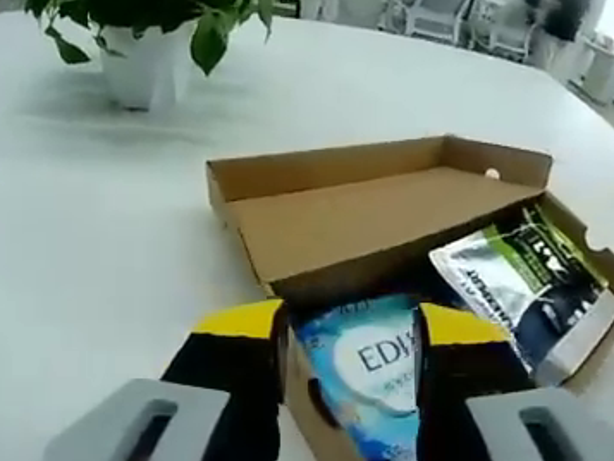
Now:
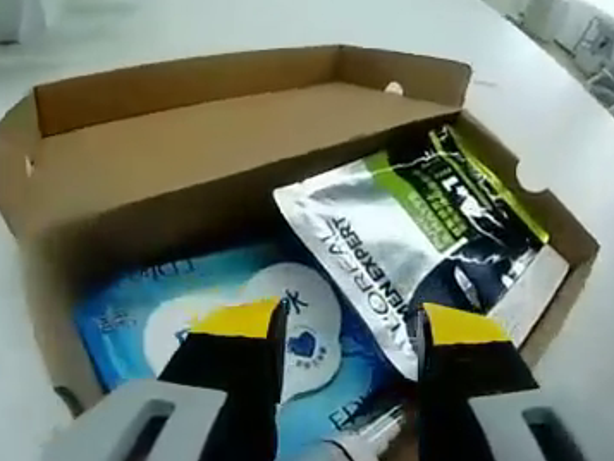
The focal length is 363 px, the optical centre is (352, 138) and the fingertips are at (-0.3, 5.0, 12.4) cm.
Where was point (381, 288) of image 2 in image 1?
[499, 316]
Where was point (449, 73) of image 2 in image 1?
[535, 162]
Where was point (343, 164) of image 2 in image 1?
[468, 234]
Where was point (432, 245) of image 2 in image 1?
[529, 288]
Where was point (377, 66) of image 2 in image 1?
[478, 155]
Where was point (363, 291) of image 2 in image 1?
[489, 318]
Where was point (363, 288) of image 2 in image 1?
[489, 316]
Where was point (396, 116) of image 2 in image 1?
[500, 198]
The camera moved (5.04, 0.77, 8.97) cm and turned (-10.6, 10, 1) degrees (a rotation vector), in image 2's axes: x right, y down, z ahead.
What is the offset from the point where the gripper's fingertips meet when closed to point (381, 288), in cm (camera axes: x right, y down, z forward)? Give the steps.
Same point in image 1: (499, 316)
Lens distortion: too large to triangulate
Estimated depth ≈ 16.5 cm
Right of the camera ≈ 1.4 cm
Down from the camera ≈ 7.3 cm
From the fingertips = (right, down, depth) - fingertips = (1.4, 7.3, 16.5) - (-0.3, 5.0, 12.4) = (1.7, 2.3, 4.1) cm
Between the fingers? no
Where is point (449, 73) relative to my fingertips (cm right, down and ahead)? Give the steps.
Same point in image 1: (535, 162)
Lens distortion: too large to triangulate
Estimated depth ≈ 28.9 cm
Right of the camera ≈ 8.0 cm
Down from the camera ≈ -5.4 cm
From the fingertips = (right, down, depth) - fingertips = (8.0, -5.4, 28.9) - (-0.3, 5.0, 12.4) = (8.3, -10.4, 16.5) cm
Between the fingers? no
